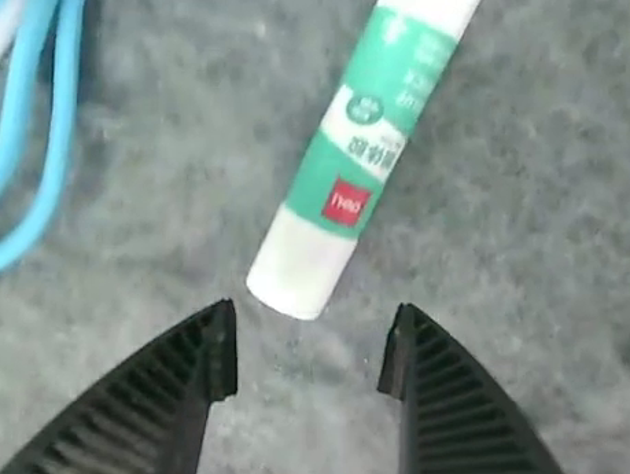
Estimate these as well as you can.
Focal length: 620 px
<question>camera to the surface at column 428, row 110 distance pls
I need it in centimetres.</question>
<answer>14.8 cm</answer>
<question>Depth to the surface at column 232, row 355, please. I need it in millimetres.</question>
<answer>122 mm</answer>
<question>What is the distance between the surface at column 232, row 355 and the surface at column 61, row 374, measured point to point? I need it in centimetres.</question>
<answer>6.6 cm</answer>
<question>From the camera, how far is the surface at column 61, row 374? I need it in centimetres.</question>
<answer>16.2 cm</answer>
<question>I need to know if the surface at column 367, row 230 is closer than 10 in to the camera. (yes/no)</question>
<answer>Yes</answer>
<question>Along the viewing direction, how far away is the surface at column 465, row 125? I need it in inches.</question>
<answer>5.9 in</answer>
